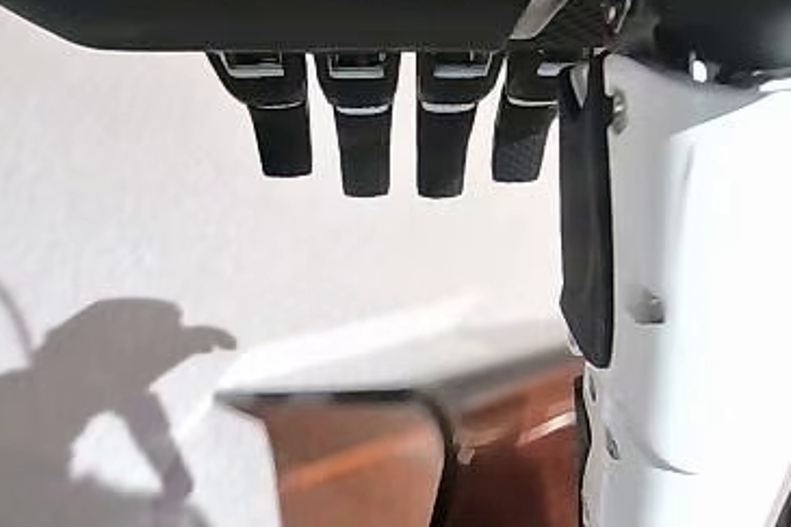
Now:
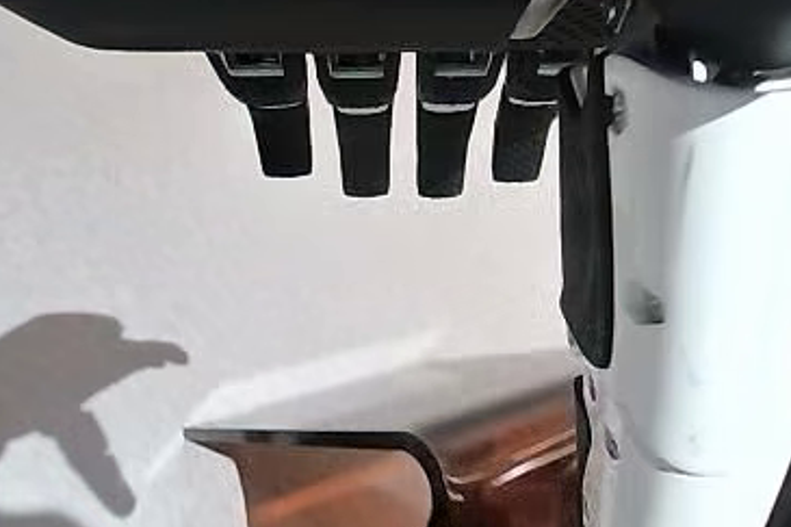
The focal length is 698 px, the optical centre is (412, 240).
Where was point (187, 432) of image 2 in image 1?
[218, 394]
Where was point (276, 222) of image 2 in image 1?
[305, 187]
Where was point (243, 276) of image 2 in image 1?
[271, 241]
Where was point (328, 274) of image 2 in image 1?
[359, 240]
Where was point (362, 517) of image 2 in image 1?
[394, 487]
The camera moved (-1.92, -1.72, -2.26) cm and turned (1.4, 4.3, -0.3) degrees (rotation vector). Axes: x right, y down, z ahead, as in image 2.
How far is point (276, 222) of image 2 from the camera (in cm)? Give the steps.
In image 1: (305, 187)
Lens distortion: small
With the camera's turn undone = (305, 187) rotated by (-1.4, -4.3, 0.3) degrees = (251, 203)
Shift in x = 251 - 276 = -25 px
Pixels from centre = 251 - 412 = -161 px
Depth = (focal length × move right - pixels from centre × move ahead) / shift = (698 × (-1.92) - (-161) × (-2.26)) / (-25) = (-1340.16 - 363.86) / (-25) = -1704.02 / (-25) = 68.2 cm
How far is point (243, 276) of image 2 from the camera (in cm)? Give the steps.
In image 1: (271, 241)
Lens distortion: small
With the camera's turn undone = (271, 241) rotated by (-1.4, -4.3, 0.3) degrees = (215, 257)
Shift in x = 215 - 243 = -28 px
Pixels from centre = 215 - 412 = -197 px
Depth = (focal length × move right - pixels from centre × move ahead) / shift = (698 × (-1.92) - (-197) × (-2.26)) / (-28) = (-1340.16 - 445.22) / (-28) = -1785.38 / (-28) = 63.8 cm
